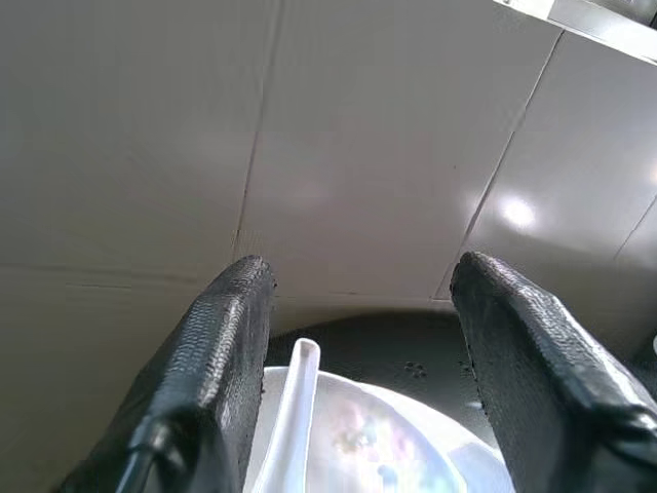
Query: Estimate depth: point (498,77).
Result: About 28.3 centimetres from the camera.
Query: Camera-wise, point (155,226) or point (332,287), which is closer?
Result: Point (155,226) is in front.
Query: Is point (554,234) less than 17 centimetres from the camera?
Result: no
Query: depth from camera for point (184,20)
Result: Somewhere near 22.0 centimetres.
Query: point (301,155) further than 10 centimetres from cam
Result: yes
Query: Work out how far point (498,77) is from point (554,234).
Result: Approximately 16.8 centimetres.
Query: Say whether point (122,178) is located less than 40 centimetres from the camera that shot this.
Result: yes
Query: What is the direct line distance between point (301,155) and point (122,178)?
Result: I get 11.2 centimetres.
